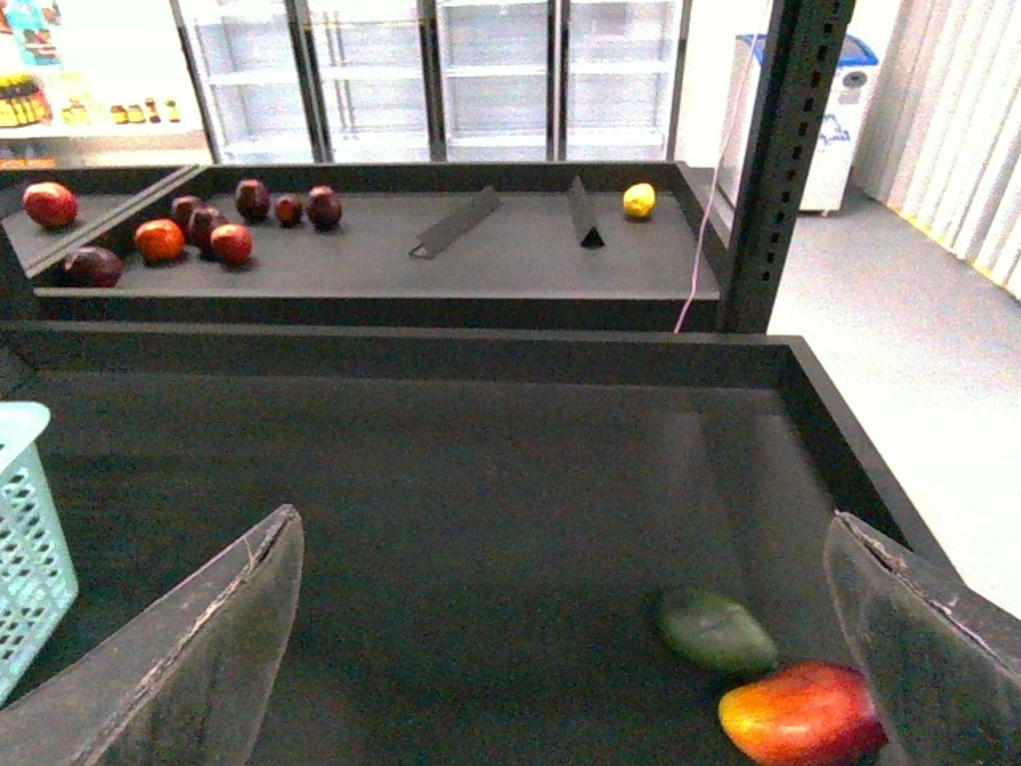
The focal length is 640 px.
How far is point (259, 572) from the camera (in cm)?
8.2
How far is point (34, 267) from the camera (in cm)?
106.0
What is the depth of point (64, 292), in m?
0.967
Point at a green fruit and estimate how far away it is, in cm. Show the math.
Position in the image: (717, 629)
Opposite edges: (657, 611), (777, 654)
Span in pixels = sqrt((777 - 657)**2 + (654 - 611)**2) = 127 px
Real span ~ 9.4 cm
Depth = focal length * real span / span in pixels = 640 * 9.4 / 127 = 47.4 cm
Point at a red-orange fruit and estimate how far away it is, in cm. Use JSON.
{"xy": [803, 712], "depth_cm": 42.9}
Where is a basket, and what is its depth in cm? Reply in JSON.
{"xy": [29, 541], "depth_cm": 50.2}
